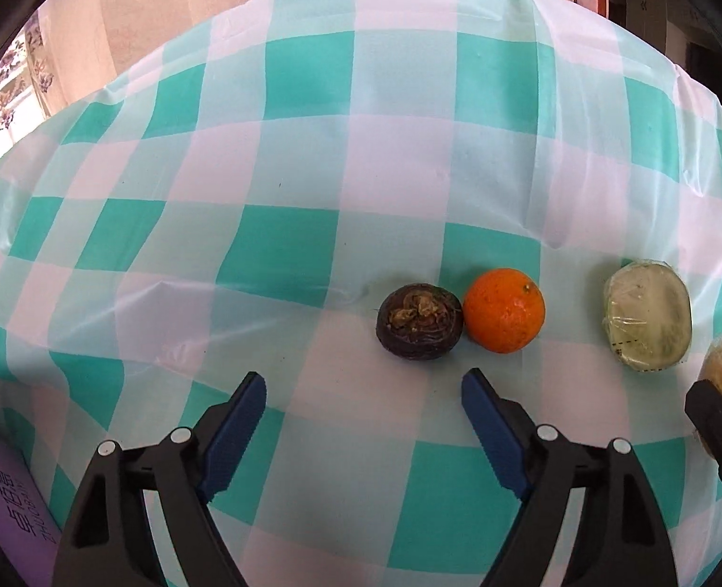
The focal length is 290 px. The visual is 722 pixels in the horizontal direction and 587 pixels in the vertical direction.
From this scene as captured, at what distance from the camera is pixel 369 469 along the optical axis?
0.332ft

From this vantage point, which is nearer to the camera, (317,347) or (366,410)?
(366,410)

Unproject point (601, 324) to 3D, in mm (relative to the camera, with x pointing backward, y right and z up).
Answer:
(-122, 134, -17)

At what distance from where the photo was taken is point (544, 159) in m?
0.120

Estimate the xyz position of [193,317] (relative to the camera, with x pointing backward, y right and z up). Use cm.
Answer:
(-13.2, -8.6, -1.2)

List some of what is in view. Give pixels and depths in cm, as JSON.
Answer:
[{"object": "orange", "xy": [504, 310], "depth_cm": 10.7}, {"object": "dark brown mangosteen", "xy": [419, 320], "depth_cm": 11.8}, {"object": "checked tablecloth", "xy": [295, 177], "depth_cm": 15.4}]

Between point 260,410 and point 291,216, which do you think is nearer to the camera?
point 260,410

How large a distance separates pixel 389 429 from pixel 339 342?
0.048 metres

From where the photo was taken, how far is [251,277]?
141 mm

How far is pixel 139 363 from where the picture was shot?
0.131 meters

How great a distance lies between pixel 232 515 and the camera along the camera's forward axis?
9.0 cm

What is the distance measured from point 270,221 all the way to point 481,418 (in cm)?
14.1

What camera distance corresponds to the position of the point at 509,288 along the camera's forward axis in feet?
0.356

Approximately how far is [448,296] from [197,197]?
0.508ft

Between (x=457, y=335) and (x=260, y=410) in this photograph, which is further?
(x=457, y=335)

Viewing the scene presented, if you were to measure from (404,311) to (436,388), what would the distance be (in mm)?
37

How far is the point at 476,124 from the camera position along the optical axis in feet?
0.409

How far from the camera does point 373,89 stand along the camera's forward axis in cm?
13.1
